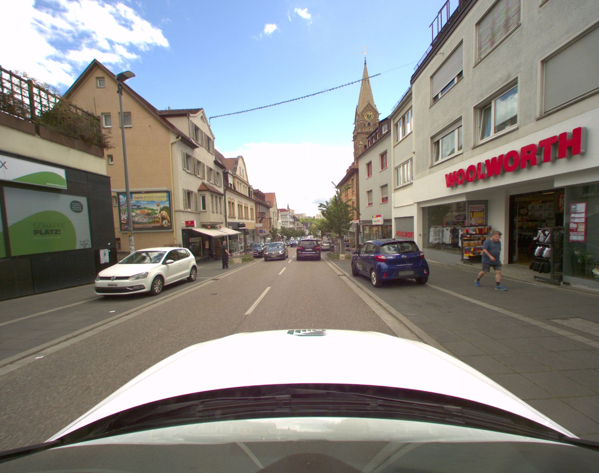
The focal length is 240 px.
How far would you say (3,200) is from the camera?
712 cm

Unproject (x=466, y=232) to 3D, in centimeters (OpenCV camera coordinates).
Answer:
(673, -14, 943)

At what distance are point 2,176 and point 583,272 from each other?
16187 millimetres

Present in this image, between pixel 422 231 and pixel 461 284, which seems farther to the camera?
pixel 422 231

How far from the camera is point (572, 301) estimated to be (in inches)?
184

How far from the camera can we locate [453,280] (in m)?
7.49

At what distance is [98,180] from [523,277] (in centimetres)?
1613

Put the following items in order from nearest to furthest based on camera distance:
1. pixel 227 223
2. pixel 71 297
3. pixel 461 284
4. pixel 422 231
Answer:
pixel 461 284
pixel 71 297
pixel 422 231
pixel 227 223

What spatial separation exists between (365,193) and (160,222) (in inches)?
736

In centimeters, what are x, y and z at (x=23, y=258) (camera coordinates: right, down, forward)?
(-855, 67, 748)

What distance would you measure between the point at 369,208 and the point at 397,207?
6.76 metres

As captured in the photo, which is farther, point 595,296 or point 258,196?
point 258,196

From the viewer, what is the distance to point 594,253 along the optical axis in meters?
5.84

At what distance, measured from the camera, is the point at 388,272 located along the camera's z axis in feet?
23.2

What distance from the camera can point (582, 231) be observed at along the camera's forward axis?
238 inches

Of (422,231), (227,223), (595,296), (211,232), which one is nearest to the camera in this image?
(595,296)

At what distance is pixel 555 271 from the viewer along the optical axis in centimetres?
615

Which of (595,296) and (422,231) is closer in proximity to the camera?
(595,296)

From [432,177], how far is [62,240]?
1568 centimetres

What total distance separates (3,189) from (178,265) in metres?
5.17

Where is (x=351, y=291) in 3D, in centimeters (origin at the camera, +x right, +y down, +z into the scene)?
(150, 158, 682)

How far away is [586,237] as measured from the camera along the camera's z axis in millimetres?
5990

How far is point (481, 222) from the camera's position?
965cm
